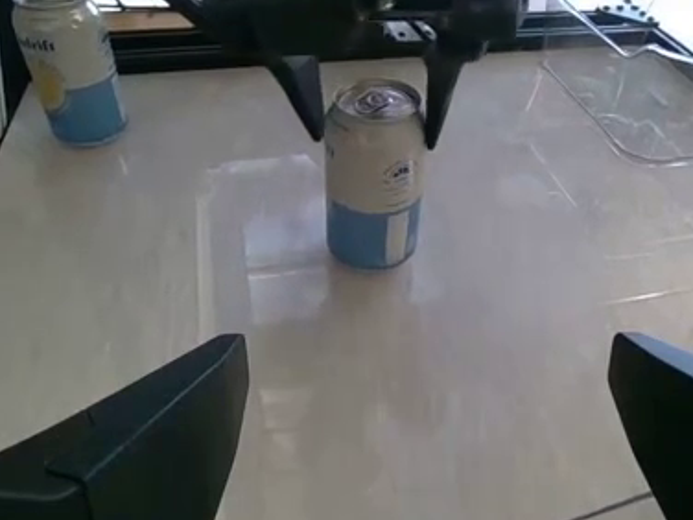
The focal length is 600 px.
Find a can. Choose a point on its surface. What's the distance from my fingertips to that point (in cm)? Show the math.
Where the fingertips would meet: at (438, 356), depth ≈ 10.9 cm
Can: at (63, 35), depth ≈ 46.1 cm
Ahead = object depth − fingertip depth = 46.1 − 10.9 = 35.2 cm
Right of the fingertips ≈ -25.7 cm
Down from the fingertips ≈ -18.9 cm
Distance = √(ahead² + right² + down²) = √(35.2² + (-25.7)² + (-18.9)²) = 47.5 cm
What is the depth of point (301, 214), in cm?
47.6
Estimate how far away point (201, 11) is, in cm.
34.3
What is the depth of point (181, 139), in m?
0.55
